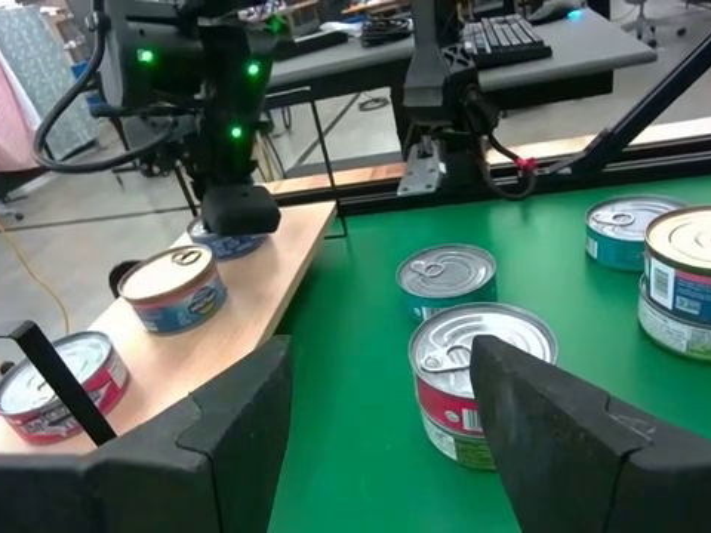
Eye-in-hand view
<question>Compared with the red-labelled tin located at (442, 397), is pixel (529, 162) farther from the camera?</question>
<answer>yes</answer>
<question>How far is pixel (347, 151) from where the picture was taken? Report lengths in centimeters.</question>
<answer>approximately 335.6 cm</answer>
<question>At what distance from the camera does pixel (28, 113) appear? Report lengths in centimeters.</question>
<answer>approximately 452.5 cm</answer>
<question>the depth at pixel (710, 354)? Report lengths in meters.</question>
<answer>approximately 0.312 m</answer>
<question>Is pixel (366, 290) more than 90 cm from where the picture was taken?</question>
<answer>no</answer>
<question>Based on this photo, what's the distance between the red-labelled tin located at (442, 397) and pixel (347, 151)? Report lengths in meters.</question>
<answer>approximately 3.211 m</answer>
